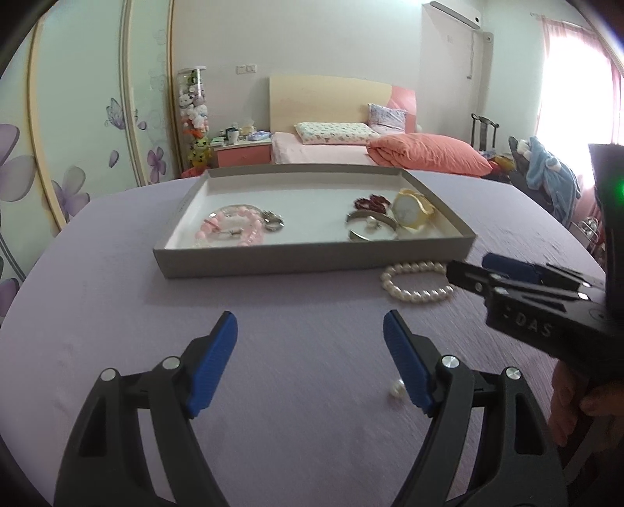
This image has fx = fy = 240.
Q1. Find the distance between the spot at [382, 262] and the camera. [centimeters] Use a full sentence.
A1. In this image, the depth of the spot at [382, 262] is roughly 21.7 cm.

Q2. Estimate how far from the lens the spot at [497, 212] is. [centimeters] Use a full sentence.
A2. The spot at [497, 212] lies at roughly 35.5 cm from the camera.

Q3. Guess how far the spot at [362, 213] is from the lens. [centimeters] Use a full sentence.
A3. The estimated depth of the spot at [362, 213] from the camera is 28.9 cm.

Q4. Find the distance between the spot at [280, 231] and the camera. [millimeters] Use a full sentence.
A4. The range from the camera to the spot at [280, 231] is 264 mm.

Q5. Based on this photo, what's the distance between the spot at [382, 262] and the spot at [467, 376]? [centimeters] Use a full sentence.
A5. The direct distance between the spot at [382, 262] and the spot at [467, 376] works out to 16.0 cm.

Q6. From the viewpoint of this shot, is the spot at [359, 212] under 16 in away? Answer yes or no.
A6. yes

